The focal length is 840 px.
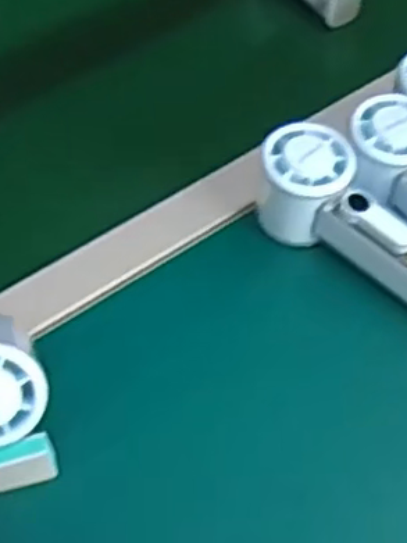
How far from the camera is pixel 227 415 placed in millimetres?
546

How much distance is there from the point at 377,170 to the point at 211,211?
0.113 meters

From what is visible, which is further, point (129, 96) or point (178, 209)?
point (129, 96)

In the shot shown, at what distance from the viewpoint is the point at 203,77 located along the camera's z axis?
0.708m

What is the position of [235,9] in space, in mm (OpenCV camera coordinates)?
(28, -223, 743)

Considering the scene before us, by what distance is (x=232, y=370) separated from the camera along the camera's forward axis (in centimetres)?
55.2

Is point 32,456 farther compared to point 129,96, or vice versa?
point 129,96

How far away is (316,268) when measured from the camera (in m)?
0.562

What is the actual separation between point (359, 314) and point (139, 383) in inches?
5.97

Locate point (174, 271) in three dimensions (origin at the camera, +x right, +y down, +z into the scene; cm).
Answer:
(-1.9, 0.0, 55.7)

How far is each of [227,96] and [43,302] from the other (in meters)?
0.268

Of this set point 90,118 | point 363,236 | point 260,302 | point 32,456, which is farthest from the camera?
point 90,118

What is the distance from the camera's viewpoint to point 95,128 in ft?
2.189

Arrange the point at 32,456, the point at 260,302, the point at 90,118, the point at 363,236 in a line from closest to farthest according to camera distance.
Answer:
the point at 32,456 → the point at 363,236 → the point at 260,302 → the point at 90,118

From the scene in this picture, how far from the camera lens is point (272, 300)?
1.841 ft

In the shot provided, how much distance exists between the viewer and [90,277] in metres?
0.542

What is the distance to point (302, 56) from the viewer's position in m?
0.718

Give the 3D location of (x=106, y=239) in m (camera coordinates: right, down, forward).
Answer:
(-0.063, -0.020, 0.555)

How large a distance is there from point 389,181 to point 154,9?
31.1 centimetres

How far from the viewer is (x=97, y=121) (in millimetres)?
669

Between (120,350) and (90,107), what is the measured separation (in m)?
0.226

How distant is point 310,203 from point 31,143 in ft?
0.763

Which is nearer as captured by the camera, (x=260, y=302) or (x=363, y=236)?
(x=363, y=236)
